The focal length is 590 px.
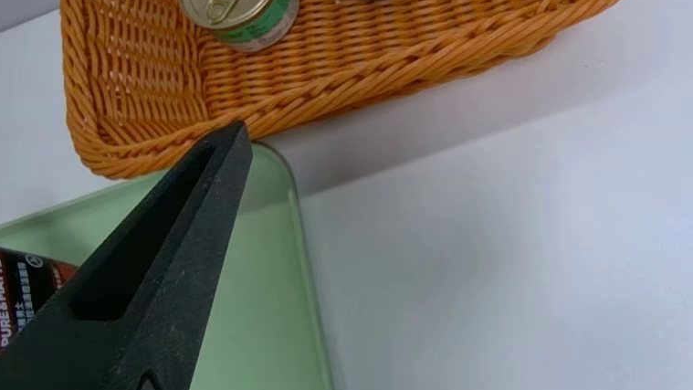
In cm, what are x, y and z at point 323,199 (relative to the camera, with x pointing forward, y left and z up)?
(36.4, 1.3, -0.2)

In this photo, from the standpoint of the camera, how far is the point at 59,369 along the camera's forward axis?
0.233 ft

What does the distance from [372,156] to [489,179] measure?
7.3cm

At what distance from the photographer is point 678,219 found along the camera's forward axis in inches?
11.41

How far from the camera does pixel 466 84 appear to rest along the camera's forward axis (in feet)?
1.15

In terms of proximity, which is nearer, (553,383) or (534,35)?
(534,35)

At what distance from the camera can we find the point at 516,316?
0.31 metres

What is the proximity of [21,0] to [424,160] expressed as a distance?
334mm

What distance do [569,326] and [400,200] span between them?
0.12 metres

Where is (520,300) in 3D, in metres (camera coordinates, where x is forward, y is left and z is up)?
(0.309, -0.093, -0.056)

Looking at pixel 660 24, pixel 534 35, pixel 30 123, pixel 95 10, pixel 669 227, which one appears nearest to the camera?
pixel 534 35

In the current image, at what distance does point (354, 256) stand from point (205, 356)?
10.5 cm

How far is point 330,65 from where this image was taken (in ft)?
1.21

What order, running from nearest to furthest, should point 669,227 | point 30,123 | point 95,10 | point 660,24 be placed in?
point 669,227, point 660,24, point 95,10, point 30,123

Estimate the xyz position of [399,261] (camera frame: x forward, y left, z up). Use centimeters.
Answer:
(33.8, -3.1, -3.8)

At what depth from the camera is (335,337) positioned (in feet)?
1.12

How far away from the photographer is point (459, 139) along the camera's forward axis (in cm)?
34.3

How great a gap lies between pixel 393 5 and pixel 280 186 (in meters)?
0.13

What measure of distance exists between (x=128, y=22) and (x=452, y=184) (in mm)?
216

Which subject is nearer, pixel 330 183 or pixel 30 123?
pixel 330 183

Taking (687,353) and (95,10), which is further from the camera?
(95,10)

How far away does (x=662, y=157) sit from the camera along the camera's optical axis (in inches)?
11.82

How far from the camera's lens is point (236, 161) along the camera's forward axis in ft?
0.37
